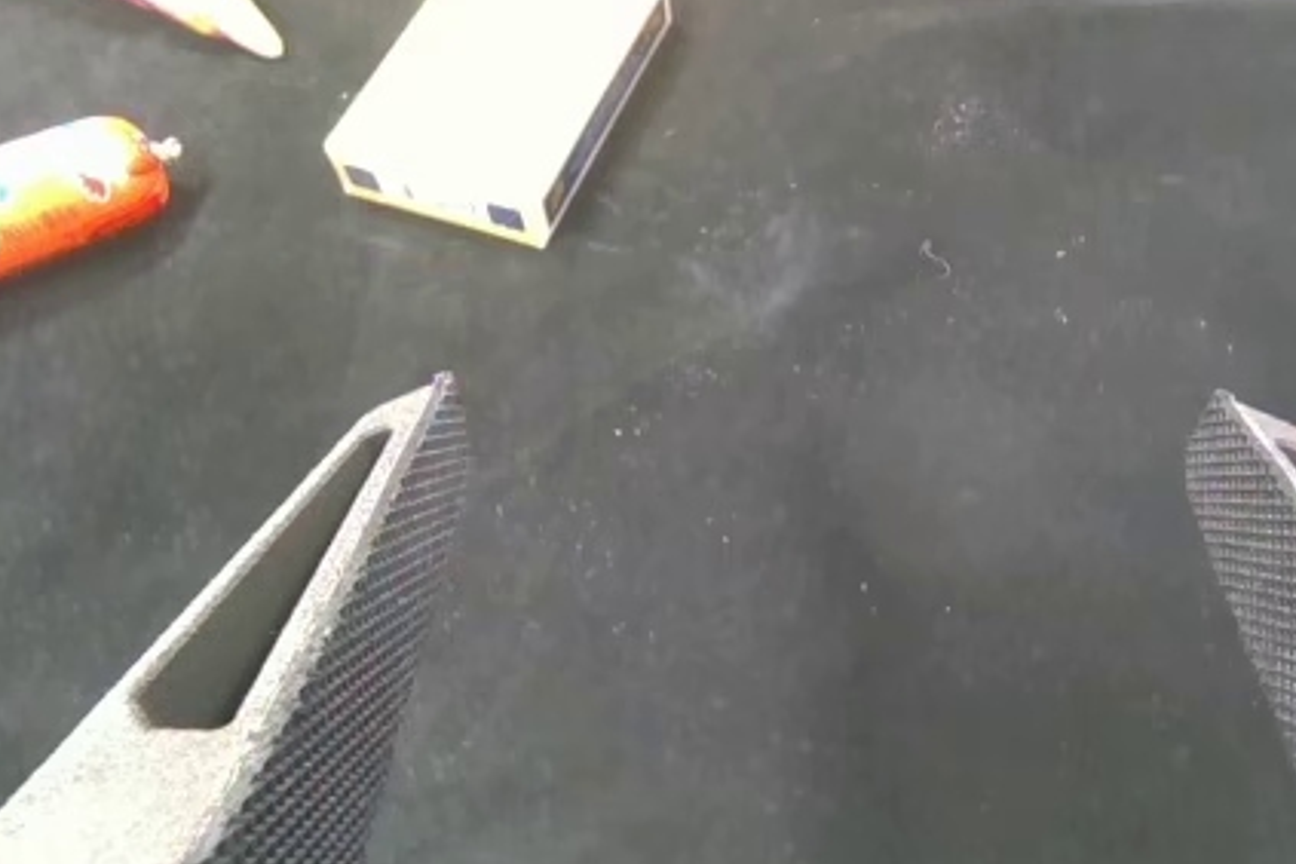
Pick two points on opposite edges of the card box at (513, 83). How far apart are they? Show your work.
True span ≈ 6.4 cm
Endpoints: (407, 24), (608, 136)
Apparent span = √((608 - 407)² + (136 - 24)²) = 230 px
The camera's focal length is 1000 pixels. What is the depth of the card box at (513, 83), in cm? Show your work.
Distance = focal length × true span / apparent span = 1000 × 6.4 / 230 = 27.8 cm
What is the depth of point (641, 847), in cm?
19.6
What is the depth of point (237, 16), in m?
0.294
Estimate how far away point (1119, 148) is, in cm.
27.0
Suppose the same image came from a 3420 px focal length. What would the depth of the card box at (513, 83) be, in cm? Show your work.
Distance = focal length × true span / apparent span = 3420 × 6.4 / 230 = 95.2 cm
